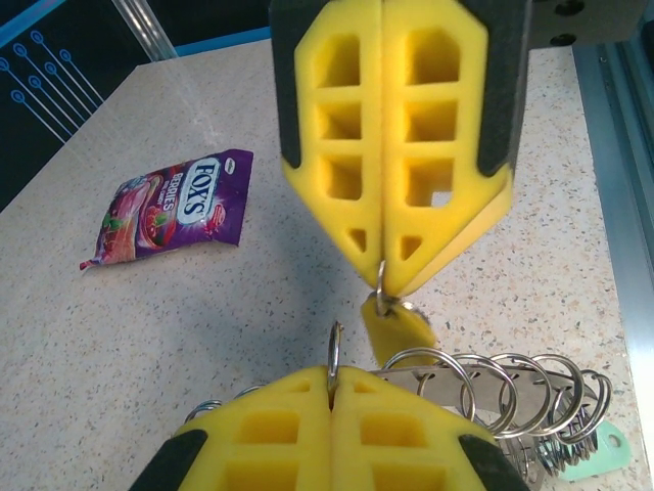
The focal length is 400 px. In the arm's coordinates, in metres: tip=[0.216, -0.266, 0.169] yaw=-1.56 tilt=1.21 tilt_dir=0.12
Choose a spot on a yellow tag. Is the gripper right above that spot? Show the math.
Yellow tag: at (398, 327)
Where the gripper would land: below the picture
Offset right in the picture ≈ 0.016 m
Offset up in the picture ≈ 0.019 m
Picture right, in the arm's axes = (cos(yaw), sin(yaw)) = (cos(-1.56), sin(-1.56)) = (0.011, -1.000)
Picture up, in the arm's axes = (-sin(yaw), cos(yaw)) = (1.000, 0.011)
Move = offset right × picture right + offset up × picture up = 0.016 × (0.011, -1.000) + 0.019 × (1.000, 0.011) = (0.019, -0.016) m
Goal = tip + move = (0.216, -0.266) + (0.019, -0.016) = (0.235, -0.282) m
Length of the move = √(0.019² + (-0.016)²) = 0.025 m
Lined up (within 0.02 m)? 0.025 ≥ 0.02, so no
